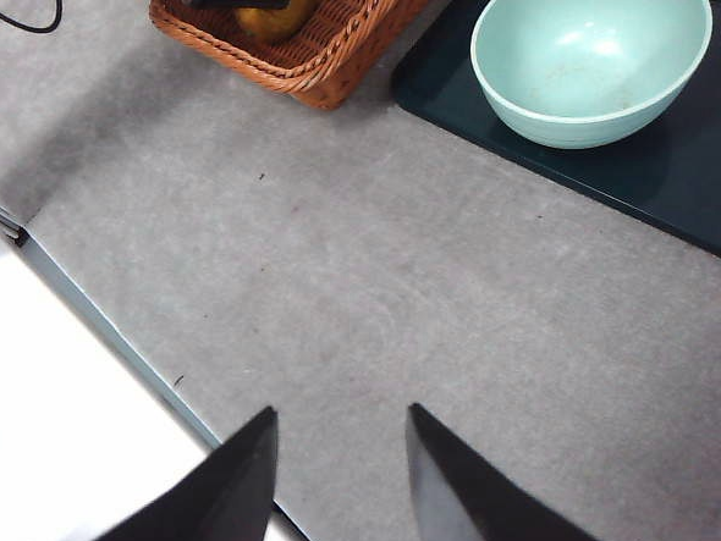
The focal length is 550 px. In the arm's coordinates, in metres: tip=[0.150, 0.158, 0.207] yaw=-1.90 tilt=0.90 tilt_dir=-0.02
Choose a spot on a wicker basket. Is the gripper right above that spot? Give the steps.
Wicker basket: pixel (318, 66)
Where the gripper would land: (466, 508)
Error right in the image ≈ -0.057 m
Error up in the image ≈ 0.251 m
Image right, in the arm's axes = (cos(yaw), sin(yaw)) = (cos(-1.90), sin(-1.90)) = (-0.323, -0.946)
Image up, in the arm's axes = (-sin(yaw), cos(yaw)) = (0.946, -0.323)
Move = error right × image right + error up × image up = -0.057 × (-0.323, -0.946) + 0.251 × (0.946, -0.323) = (0.256, -0.027) m
New position = tip + move = (0.150, 0.158) + (0.256, -0.027) = (0.406, 0.131) m
Length of the move = √(0.256² + (-0.027)²) = 0.257 m
Lined up (within 0.02 m)? 0.257 ≥ 0.02, so no
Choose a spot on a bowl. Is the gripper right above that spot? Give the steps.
Bowl: pixel (576, 73)
Where the gripper would land: (466, 508)
Error right in the image ≈ 0.093 m
Error up in the image ≈ 0.251 m
Image right, in the arm's axes = (cos(yaw), sin(yaw)) = (cos(-1.90), sin(-1.90)) = (-0.323, -0.946)
Image up, in the arm's axes = (-sin(yaw), cos(yaw)) = (0.946, -0.323)
Move = error right × image right + error up × image up = 0.093 × (-0.323, -0.946) + 0.251 × (0.946, -0.323) = (0.207, -0.169) m
New position = tip + move = (0.150, 0.158) + (0.207, -0.169) = (0.357, -0.011) m
Length of the move = √(0.207² + (-0.169)²) = 0.267 m
Lined up (within 0.02 m)? 0.267 ≥ 0.02, so no
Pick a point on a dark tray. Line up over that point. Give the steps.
Dark tray: pixel (660, 176)
Where the gripper would land: (466, 508)
Error right in the image ≈ 0.124 m
Error up in the image ≈ 0.171 m
Image right, in the arm's axes = (cos(yaw), sin(yaw)) = (cos(-1.90), sin(-1.90)) = (-0.323, -0.946)
Image up, in the arm's axes = (-sin(yaw), cos(yaw)) = (0.946, -0.323)
Move = error right × image right + error up × image up = 0.124 × (-0.323, -0.946) + 0.171 × (0.946, -0.323) = (0.122, -0.173) m
New position = tip + move = (0.150, 0.158) + (0.122, -0.173) = (0.272, -0.015) m
Length of the move = √(0.122² + (-0.173)²) = 0.212 m
Already lined up (within 0.02 m)? 0.212 ≥ 0.02, so no
